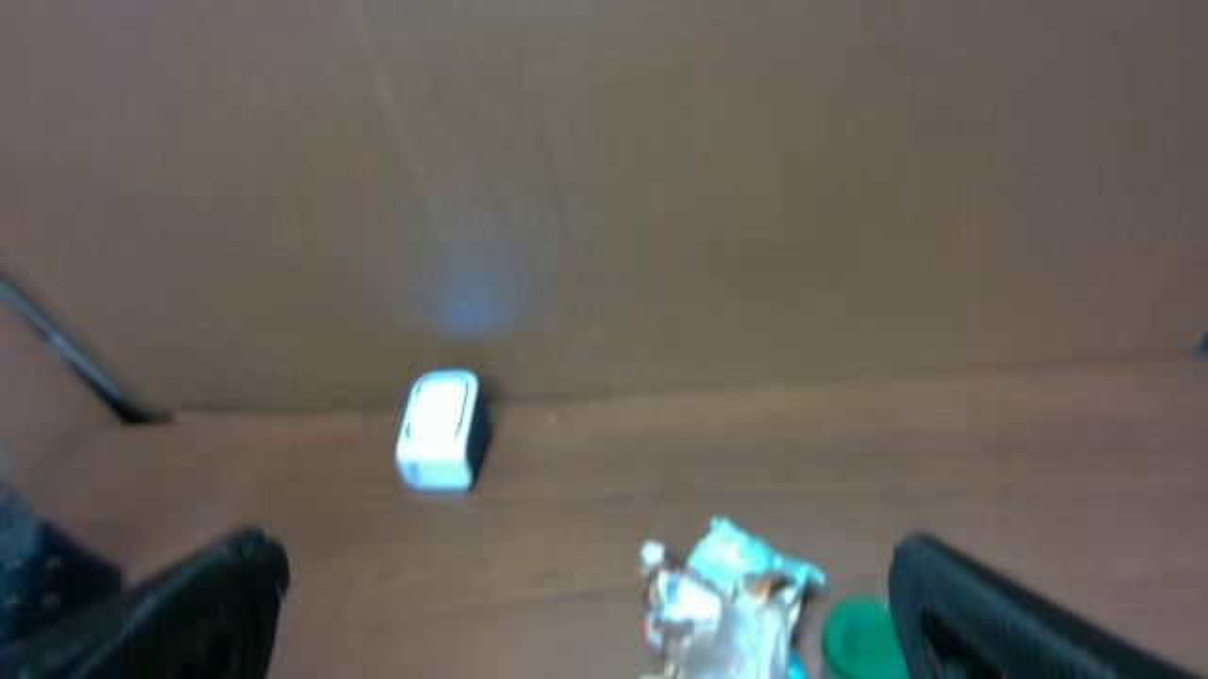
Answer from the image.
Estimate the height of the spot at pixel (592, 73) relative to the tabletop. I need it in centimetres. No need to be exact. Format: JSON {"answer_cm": 41}
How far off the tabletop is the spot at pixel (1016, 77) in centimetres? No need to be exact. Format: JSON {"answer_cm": 34}
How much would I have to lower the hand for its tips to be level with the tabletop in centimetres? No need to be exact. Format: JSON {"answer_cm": 48}
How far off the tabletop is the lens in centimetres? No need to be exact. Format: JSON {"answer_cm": 57}
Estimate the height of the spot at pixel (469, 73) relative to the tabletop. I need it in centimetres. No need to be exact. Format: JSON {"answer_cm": 43}
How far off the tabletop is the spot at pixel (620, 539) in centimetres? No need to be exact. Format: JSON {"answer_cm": 0}
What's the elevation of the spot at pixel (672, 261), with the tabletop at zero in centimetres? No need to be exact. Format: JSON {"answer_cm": 20}
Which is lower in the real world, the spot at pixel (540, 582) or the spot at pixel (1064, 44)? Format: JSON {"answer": "spot at pixel (540, 582)"}
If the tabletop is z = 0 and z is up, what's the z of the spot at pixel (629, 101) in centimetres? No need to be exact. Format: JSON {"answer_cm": 38}
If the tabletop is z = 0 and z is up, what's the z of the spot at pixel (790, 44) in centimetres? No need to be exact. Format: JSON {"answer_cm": 40}
